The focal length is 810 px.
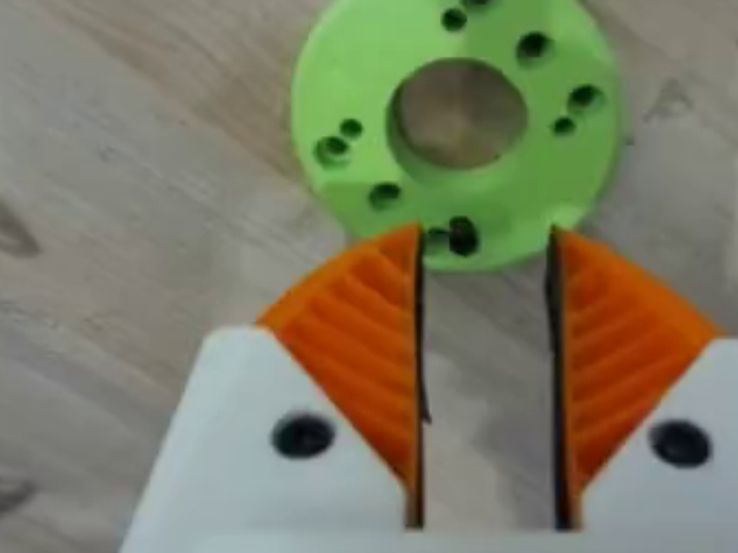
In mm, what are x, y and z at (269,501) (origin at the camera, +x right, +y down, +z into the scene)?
(-13, 30, 112)

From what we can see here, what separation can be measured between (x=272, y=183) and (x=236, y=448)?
138 mm

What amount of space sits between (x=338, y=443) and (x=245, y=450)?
0.013 metres

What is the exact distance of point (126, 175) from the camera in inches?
9.91

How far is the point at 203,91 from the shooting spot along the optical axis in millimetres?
235

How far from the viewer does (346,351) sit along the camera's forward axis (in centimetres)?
14.0

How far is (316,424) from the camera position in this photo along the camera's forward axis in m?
0.124

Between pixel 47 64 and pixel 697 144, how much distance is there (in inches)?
7.36

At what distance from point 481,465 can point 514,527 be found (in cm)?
3.2

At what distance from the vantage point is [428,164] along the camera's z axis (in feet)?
0.762

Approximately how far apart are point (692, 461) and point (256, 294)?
17.6 cm

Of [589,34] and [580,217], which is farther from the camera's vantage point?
[580,217]

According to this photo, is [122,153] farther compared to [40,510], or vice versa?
[40,510]

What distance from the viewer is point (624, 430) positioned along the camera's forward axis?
0.120 m

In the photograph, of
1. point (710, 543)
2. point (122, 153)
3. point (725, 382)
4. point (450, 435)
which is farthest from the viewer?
point (450, 435)

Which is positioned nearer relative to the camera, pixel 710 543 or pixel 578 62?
pixel 710 543

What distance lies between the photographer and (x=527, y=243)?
0.735 feet

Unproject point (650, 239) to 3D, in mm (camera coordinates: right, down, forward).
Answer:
(87, -11, 240)

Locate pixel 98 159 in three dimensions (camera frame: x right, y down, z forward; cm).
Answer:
(-7.9, -3.5, 25.0)

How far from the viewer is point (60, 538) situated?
33.2cm

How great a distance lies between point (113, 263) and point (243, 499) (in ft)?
0.559

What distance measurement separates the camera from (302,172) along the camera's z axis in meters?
0.244

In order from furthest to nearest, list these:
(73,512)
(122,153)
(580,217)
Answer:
1. (73,512)
2. (122,153)
3. (580,217)
